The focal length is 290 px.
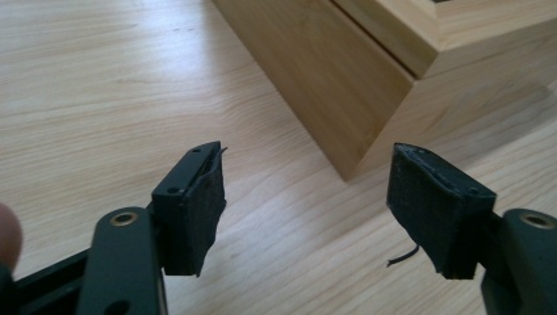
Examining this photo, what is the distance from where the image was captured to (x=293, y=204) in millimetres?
150

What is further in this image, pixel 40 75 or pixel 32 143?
pixel 40 75

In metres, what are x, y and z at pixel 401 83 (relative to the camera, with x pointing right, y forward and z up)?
(0.048, 0.110, 0.029)

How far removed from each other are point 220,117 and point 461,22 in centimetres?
12.8

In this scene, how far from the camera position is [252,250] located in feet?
0.439

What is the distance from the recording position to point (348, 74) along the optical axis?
0.435 ft

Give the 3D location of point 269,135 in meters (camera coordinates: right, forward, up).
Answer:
(-0.005, 0.172, 0.013)

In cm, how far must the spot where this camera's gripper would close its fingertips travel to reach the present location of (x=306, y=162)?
5.3

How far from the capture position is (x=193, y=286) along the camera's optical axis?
12.2cm

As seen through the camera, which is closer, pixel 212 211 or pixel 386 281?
pixel 212 211

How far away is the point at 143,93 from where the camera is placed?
0.175 metres

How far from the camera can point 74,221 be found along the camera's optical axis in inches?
5.04

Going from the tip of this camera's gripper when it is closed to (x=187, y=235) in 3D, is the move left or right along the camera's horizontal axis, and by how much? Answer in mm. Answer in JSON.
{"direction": "left", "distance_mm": 33}

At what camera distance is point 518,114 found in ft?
0.741

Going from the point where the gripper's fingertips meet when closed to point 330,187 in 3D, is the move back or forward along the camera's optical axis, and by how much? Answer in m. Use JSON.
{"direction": "forward", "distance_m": 0.045}

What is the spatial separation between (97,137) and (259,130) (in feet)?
0.290

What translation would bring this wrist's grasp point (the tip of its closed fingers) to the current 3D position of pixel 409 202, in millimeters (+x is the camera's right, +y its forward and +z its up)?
(32, -24, -7)

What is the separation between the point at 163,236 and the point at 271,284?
71 mm

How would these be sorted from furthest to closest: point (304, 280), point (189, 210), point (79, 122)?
point (79, 122) > point (304, 280) > point (189, 210)

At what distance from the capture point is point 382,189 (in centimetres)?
16.4

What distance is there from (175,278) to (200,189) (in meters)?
0.067

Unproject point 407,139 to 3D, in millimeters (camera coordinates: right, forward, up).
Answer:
(72, 158, 10)

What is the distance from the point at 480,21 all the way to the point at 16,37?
0.262 metres

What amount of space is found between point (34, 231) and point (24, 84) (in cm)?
9.5

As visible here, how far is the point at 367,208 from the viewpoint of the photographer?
155 millimetres

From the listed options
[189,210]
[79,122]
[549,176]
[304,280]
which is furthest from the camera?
[549,176]

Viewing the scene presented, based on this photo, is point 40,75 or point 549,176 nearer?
point 40,75
